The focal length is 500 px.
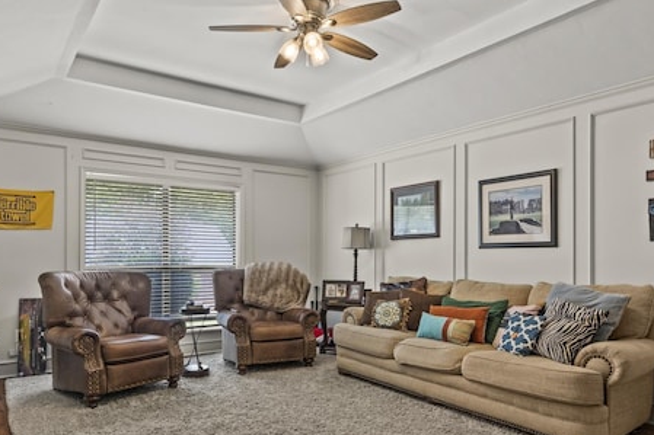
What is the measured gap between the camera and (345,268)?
651cm

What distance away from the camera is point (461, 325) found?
12.9 ft

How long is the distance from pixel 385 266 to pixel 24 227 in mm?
3852

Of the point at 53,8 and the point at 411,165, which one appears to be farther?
the point at 411,165

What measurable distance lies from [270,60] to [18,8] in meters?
2.10

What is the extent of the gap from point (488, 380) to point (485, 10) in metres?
2.56

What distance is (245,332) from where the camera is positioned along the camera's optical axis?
4.76 m

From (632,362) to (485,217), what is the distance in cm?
208

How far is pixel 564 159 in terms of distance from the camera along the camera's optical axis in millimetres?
4265

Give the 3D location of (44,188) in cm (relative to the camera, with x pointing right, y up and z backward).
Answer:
(-285, 29, -498)

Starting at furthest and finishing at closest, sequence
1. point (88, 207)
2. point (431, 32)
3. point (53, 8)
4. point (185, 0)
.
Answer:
point (88, 207) > point (431, 32) > point (185, 0) > point (53, 8)

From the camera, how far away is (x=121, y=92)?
15.2 feet

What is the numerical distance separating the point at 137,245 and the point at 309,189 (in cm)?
245

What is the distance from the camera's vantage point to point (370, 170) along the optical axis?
6.17 m

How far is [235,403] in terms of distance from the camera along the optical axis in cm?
371

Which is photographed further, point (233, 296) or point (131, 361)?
point (233, 296)

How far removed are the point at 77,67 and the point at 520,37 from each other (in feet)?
11.8

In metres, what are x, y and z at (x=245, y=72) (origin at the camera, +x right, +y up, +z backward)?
(-0.77, 1.35, -4.75)

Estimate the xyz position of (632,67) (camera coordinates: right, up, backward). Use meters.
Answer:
(2.14, 1.04, -3.71)

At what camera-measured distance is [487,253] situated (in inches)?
188

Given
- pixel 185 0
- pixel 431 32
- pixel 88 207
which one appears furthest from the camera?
pixel 88 207

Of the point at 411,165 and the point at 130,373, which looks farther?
the point at 411,165

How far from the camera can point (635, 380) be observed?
124 inches
